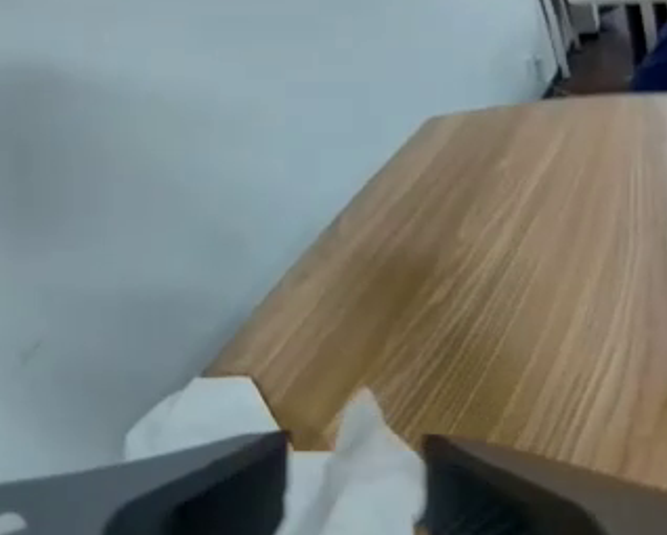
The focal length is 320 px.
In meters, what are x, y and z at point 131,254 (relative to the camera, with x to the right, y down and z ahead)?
(-0.385, -0.026, 0.553)

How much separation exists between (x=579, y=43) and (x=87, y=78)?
4.103 m

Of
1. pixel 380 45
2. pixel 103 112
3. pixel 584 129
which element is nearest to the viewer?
pixel 584 129

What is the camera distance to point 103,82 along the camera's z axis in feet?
1.558

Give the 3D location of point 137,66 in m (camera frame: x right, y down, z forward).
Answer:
(-0.379, -0.386, 0.505)

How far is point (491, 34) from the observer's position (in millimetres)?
1293

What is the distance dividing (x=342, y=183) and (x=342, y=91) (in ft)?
0.844

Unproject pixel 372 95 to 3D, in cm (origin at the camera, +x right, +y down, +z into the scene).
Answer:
(11.0, -51.3, 87.7)

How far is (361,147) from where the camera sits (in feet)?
2.883

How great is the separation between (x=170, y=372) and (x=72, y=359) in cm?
19.8

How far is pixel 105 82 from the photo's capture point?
47.7cm

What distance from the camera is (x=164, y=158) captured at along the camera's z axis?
0.571 meters

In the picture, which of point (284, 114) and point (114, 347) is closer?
point (114, 347)

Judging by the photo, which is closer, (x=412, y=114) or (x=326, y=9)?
(x=326, y=9)

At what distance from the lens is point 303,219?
786 mm

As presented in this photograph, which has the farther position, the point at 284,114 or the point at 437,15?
the point at 437,15

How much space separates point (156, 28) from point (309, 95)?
38.2 cm

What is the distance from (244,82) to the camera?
2.113 feet

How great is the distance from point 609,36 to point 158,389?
14.957 ft

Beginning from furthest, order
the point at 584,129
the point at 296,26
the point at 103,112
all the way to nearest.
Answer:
the point at 296,26, the point at 103,112, the point at 584,129

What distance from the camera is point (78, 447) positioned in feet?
1.628

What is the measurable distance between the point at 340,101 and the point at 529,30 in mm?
1874

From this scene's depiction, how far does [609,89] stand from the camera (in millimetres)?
1657
